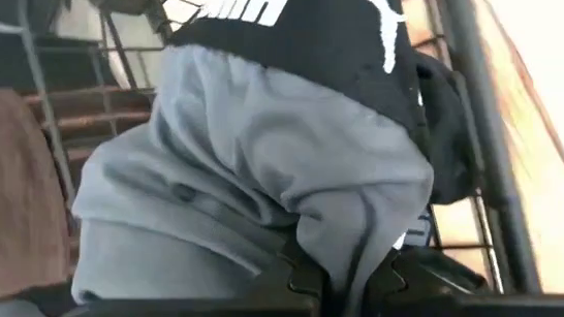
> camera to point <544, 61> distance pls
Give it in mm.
Approximately 142 millimeters.
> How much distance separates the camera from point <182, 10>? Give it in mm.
Approximately 300 millimeters.
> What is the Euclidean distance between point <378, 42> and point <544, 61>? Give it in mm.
Approximately 105 millimeters.
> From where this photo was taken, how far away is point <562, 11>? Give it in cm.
Approximately 14 centimeters.
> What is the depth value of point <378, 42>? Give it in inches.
Approximately 4 inches.
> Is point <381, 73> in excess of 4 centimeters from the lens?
Yes.
